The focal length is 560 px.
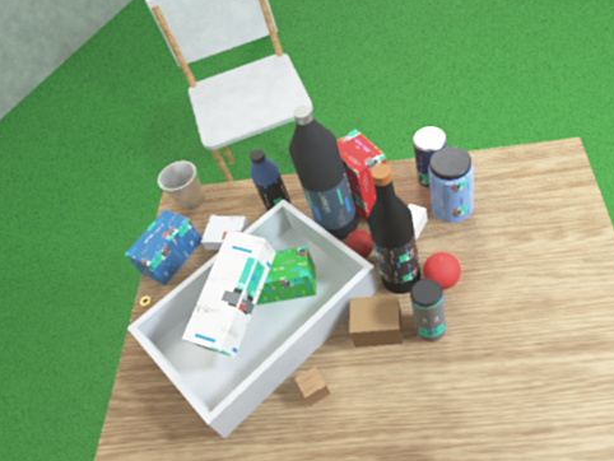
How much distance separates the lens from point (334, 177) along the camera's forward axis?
3.325 ft

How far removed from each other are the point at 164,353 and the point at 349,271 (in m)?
0.381

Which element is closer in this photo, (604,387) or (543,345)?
(604,387)

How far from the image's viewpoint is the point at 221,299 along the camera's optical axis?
967 mm

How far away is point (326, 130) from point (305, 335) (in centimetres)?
35.7

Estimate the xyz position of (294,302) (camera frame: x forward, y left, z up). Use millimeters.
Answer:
(1081, 22, -138)

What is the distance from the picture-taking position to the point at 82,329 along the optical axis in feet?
7.665

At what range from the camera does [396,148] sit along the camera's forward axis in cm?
253.6

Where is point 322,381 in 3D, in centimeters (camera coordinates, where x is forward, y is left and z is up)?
(92.9, -2.8, -25.1)

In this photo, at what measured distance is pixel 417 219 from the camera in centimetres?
108.7

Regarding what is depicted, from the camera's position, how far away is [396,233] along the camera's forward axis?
0.892 metres

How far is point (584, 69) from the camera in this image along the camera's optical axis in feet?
8.415

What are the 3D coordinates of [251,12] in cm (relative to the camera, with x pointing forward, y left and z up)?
(221.1, 21.1, 85.1)

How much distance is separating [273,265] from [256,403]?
24.7cm

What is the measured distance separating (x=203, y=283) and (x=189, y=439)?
0.287 meters

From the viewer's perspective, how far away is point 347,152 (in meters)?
1.070

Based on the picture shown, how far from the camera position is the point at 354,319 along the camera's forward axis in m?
0.963

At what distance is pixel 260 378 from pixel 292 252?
9.65 inches

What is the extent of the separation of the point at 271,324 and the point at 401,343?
0.824 ft
